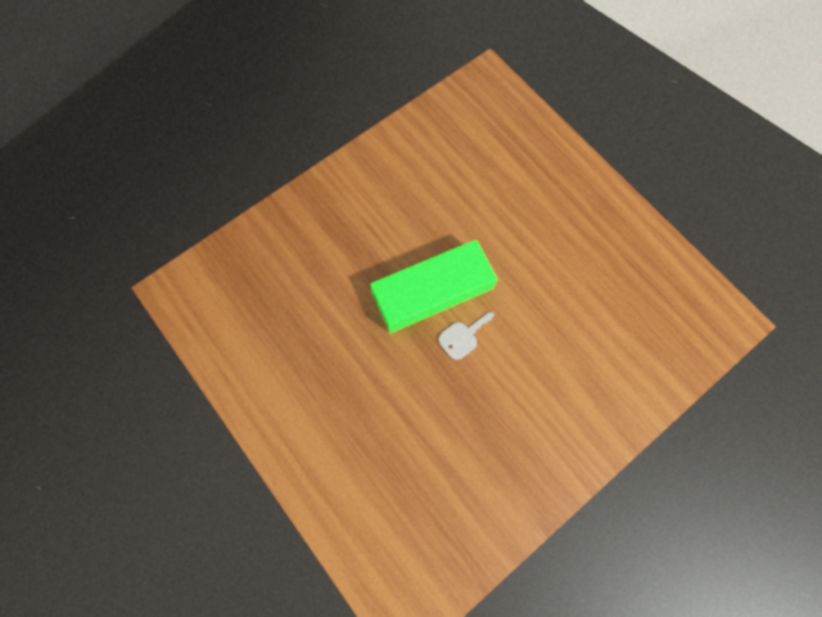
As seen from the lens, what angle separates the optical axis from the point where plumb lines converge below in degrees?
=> ~17 deg
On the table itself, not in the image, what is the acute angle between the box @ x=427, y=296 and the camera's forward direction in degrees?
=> ~63 deg
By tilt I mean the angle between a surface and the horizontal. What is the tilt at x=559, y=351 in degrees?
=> ~0 deg
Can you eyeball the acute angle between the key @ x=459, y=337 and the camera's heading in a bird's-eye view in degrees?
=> ~50 deg
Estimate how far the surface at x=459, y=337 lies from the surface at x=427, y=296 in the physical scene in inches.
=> ~1.9in
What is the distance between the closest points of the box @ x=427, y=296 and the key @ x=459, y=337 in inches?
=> ~0.6in
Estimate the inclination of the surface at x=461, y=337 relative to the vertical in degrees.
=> ~90 deg
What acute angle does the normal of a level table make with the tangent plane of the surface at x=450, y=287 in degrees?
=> ~90 deg
